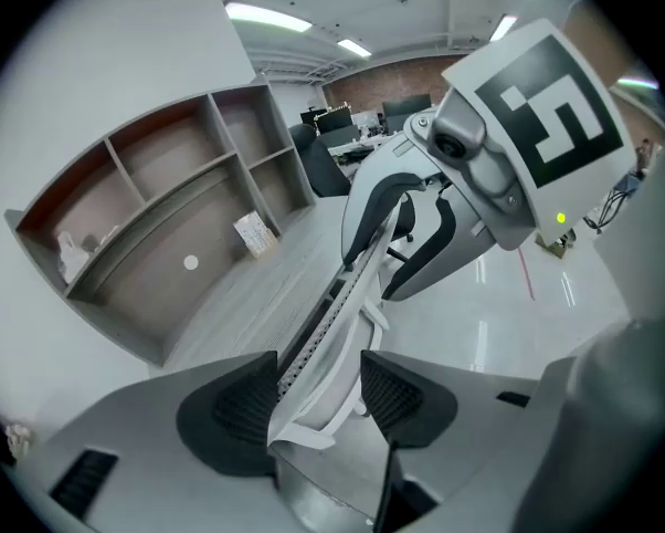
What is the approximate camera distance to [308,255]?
19.16 inches

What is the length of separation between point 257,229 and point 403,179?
0.550m

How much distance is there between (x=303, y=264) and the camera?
1.524 feet

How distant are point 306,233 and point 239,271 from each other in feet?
0.906

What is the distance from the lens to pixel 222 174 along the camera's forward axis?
0.491 m

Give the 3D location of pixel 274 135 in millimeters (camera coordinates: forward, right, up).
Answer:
(577, -241, 557)

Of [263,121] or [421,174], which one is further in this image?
[263,121]

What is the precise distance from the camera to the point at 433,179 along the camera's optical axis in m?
0.094

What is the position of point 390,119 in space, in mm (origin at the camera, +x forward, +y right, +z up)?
(1689, 758, 1889)

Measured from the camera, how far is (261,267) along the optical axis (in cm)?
51.9

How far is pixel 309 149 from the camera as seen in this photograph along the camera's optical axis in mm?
976

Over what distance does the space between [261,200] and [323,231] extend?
0.808ft

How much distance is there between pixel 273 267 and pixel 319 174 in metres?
0.777

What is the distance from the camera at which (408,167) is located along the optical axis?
0.305 feet

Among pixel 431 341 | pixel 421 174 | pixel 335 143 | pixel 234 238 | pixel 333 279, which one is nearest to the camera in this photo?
pixel 421 174

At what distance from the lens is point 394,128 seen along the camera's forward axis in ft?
5.717

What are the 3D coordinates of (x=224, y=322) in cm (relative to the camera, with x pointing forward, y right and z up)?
(38.6, -28.8, -15.0)

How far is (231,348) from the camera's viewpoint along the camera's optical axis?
12.58 inches

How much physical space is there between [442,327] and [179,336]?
1.224 metres

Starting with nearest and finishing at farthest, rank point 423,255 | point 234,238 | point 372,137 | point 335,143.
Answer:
point 423,255 < point 234,238 < point 372,137 < point 335,143

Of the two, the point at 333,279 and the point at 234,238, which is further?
the point at 234,238

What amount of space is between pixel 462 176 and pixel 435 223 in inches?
71.38

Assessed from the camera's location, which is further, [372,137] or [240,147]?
[372,137]
